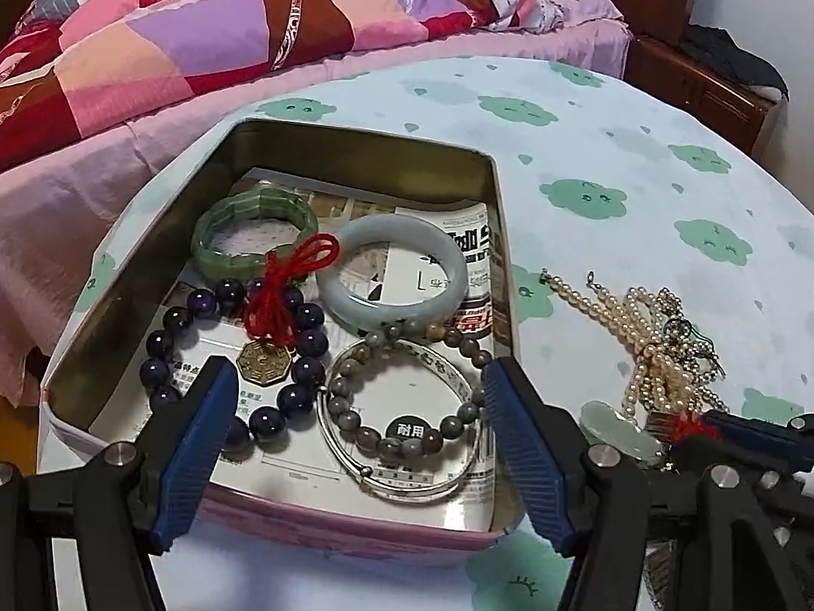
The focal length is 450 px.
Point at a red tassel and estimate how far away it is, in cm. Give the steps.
Location: (267, 317)
Edge pixels: (260, 339), (312, 235)
Size in pixels = √((312 - 260)² + (339 - 235)²) = 116 px
Physical size ≈ 5.1 cm
Depth = focal length × physical size / size in pixels = 450 × 5.1 / 116 = 19.8 cm
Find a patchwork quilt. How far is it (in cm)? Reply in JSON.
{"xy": [165, 36], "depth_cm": 68.7}
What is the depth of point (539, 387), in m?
0.184
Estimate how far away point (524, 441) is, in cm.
8.6
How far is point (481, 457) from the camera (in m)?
0.154
